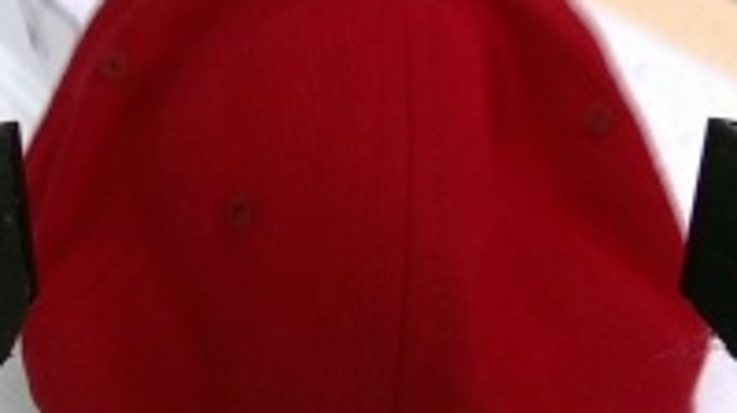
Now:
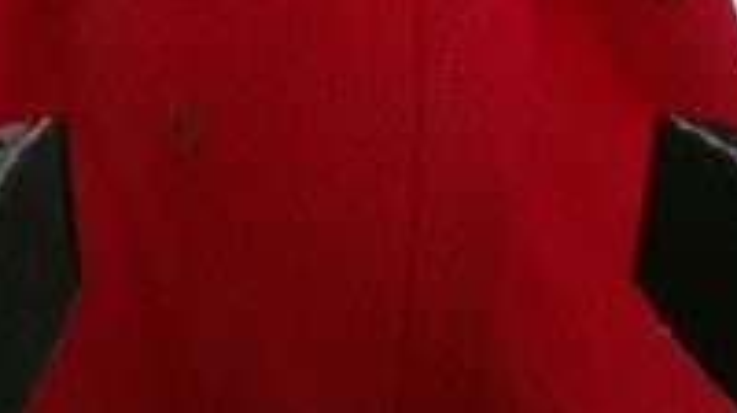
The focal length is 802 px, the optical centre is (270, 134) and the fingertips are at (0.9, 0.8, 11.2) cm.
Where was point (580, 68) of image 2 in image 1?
[529, 189]
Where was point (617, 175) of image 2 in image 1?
[559, 264]
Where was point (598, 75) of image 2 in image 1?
[543, 196]
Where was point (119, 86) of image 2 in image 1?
[192, 187]
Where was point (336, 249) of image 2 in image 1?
[352, 306]
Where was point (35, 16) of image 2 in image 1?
[121, 134]
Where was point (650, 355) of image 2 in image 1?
[585, 408]
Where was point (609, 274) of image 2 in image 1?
[553, 341]
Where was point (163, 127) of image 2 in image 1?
[225, 211]
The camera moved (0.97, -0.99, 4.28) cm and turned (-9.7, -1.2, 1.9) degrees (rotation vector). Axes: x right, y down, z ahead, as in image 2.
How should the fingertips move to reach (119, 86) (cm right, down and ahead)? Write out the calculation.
Same point in image 1: (192, 187)
Lens distortion: small
With the camera's turn undone = (192, 187) rotated by (9.7, 1.2, -1.9) degrees = (208, 53)
Disparity in x = 208 - 119 = 89 px
Pixels from centre = 208 - 270 = -62 px
Depth = (focal length * move right - pixels from centre * move ahead) / disparity = (802 * 0.97 - (-62) * 4.28) / 89 = (777.94 - (-265.36)) / 89 = 1043.3 / 89 = 11.7 cm
Right of the camera = (x - centre x) * depth / focal length = (119 - 270) * 11.7 / 802 = -2.2 cm
Down from the camera = (y - centre y) * depth / focal length = (86 - 134) * 11.7 / 802 = -0.7 cm
Offset = (right, down, depth) - fingertips = (-2.2, -0.7, 11.7) - (0.9, 0.8, 11.2) = (-3.1, -1.5, 0.5) cm
Would the fingertips close on that exact spot? maybe
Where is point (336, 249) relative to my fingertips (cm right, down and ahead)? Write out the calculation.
Same point in image 1: (352, 306)
Lens distortion: small
With the camera's turn undone = (352, 306) rotated by (9.7, 1.2, -1.9) degrees = (370, 165)
Disparity in y = 165 - 249 = -84 px
Pixels from centre = 165 - 134 = 31 px
Depth = (focal length * move down - pixels from centre * move ahead) / disparity = (802 * (-0.99) - 31 * 4.28) / (-84) = (-793.98 - 132.68) / (-84) = -926.66 / (-84) = 11.0 cm
Right of the camera = (x - centre x) * depth / focal length = (336 - 270) * 11.0 / 802 = 0.9 cm
Down from the camera = (y - centre y) * depth / focal length = (249 - 134) * 11.0 / 802 = 1.6 cm
Offset = (right, down, depth) - fingertips = (0.9, 1.6, 11.0) - (0.9, 0.8, 11.2) = (0.0, 0.8, -0.2) cm
Would the fingertips close on that exact spot? yes
